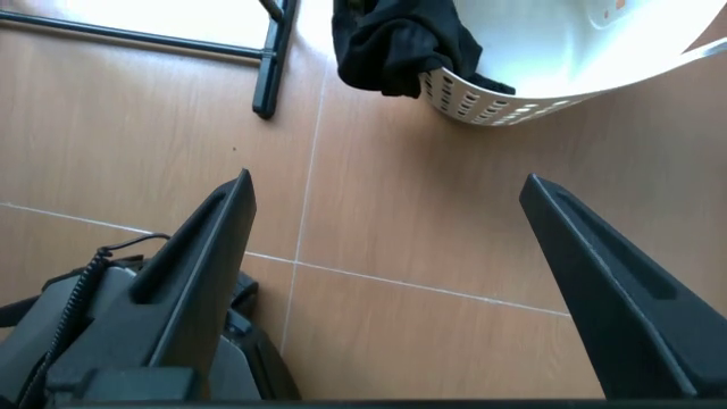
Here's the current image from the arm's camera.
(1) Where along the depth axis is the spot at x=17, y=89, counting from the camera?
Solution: That's 80.5 cm.
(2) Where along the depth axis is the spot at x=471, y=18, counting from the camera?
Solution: That's 68.6 cm.
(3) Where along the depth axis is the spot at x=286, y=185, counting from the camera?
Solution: That's 73.8 cm.
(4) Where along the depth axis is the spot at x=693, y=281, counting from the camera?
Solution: That's 64.5 cm.
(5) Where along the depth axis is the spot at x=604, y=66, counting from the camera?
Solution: That's 57.7 cm.
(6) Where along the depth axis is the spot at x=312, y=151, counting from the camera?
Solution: That's 73.0 cm.
